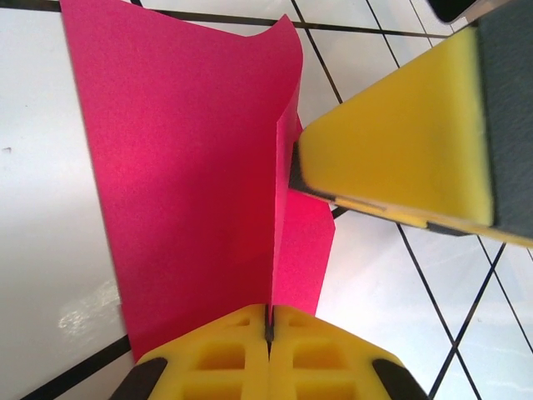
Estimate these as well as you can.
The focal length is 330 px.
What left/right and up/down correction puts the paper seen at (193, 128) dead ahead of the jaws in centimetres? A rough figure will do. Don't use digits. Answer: Three centimetres to the left and four centimetres up.
